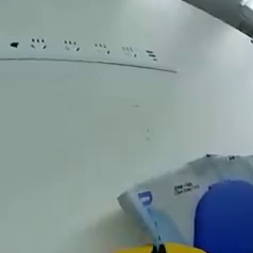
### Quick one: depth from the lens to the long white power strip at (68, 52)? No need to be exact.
248 mm

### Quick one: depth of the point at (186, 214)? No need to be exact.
142 mm

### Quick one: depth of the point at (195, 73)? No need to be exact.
354 mm

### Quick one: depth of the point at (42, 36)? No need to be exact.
251 mm

